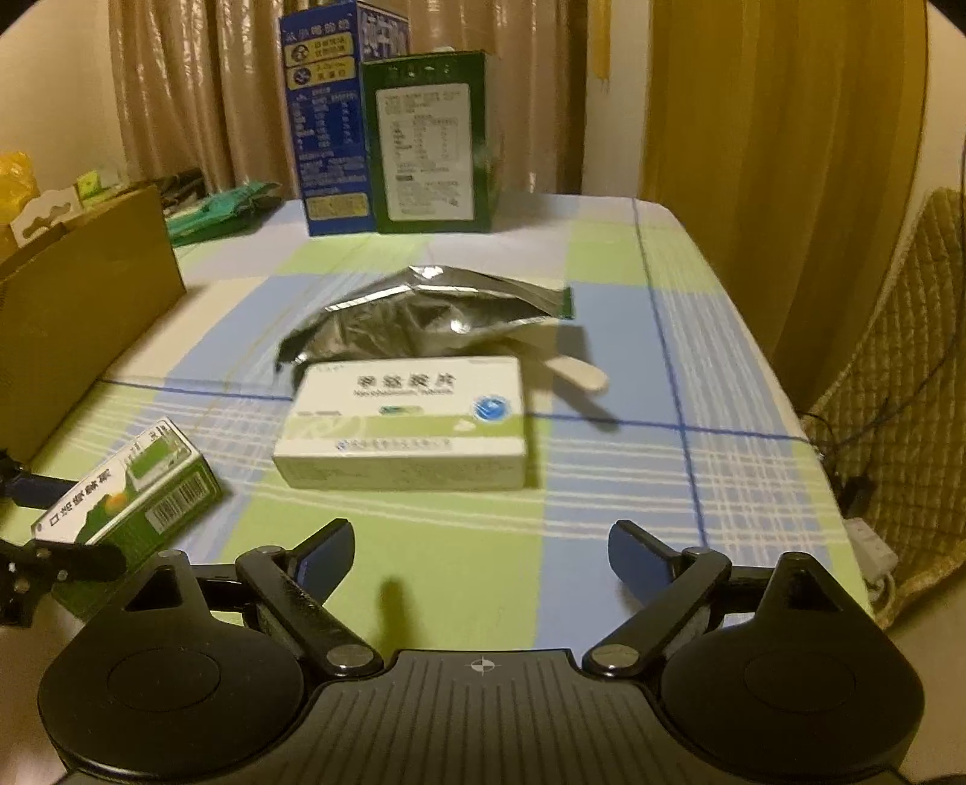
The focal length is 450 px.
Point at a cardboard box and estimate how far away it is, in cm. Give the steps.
Pixel: (434, 423)
Endpoints: (284, 425), (524, 422)
Apparent size = sqrt((524 - 284)**2 + (425 - 422)**2) = 240 px
Physical size ~ 11.7 cm
Depth = focal length * physical size / apparent size = 450 * 11.7 / 240 = 21.9 cm
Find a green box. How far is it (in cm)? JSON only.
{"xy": [434, 140], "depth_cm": 38.5}
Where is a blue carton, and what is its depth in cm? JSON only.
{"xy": [323, 162], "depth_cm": 41.5}
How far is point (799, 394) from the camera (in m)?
0.732
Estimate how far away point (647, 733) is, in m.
0.041
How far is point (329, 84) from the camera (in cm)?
35.2
